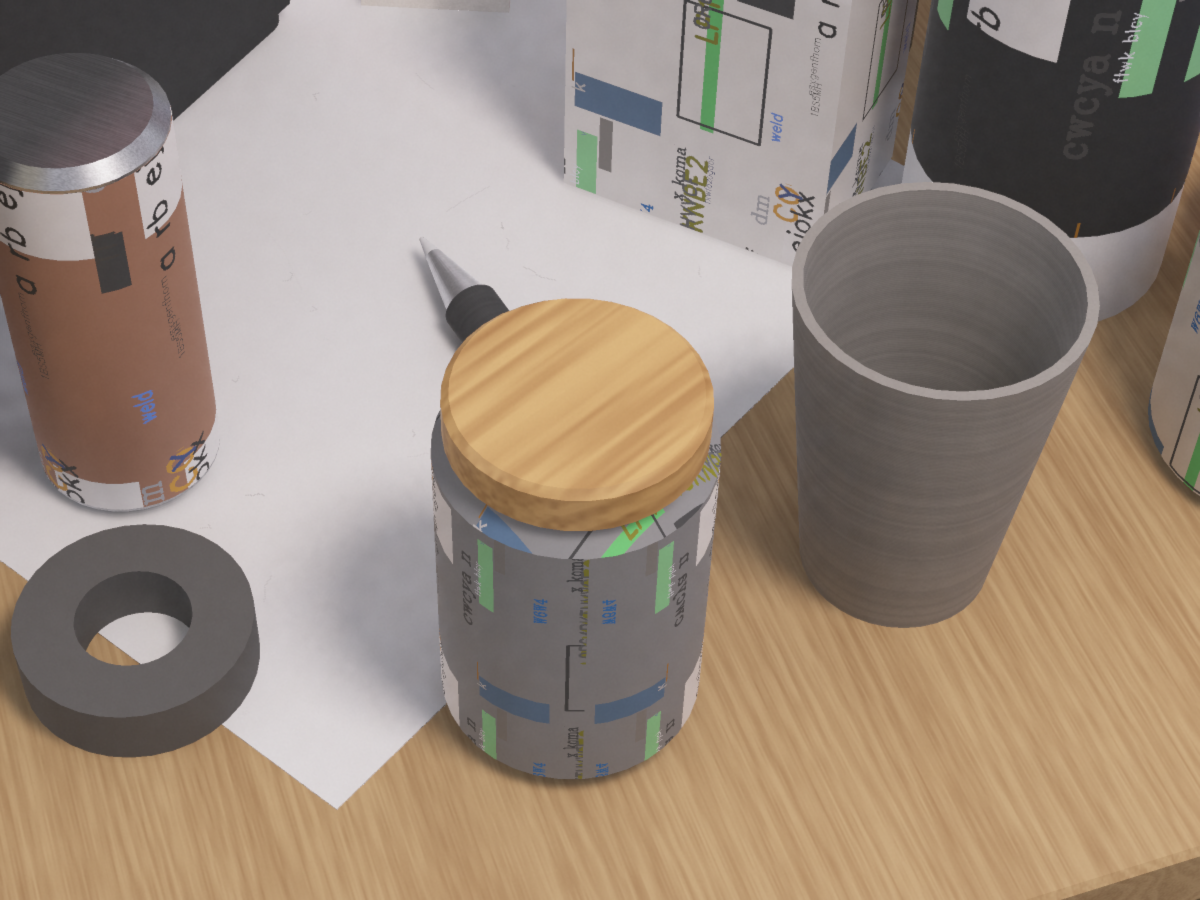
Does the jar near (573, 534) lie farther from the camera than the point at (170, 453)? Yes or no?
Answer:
no
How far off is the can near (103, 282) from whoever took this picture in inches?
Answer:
approx. 23.8 inches
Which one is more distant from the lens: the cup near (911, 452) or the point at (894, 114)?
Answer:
the point at (894, 114)
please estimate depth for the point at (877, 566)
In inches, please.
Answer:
approx. 24.9 inches
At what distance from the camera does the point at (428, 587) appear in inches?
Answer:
approx. 26.1 inches
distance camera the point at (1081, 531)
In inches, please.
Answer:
approx. 26.9 inches
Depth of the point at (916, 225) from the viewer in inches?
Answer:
approx. 24.6 inches
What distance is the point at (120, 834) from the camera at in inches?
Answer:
approx. 23.9 inches
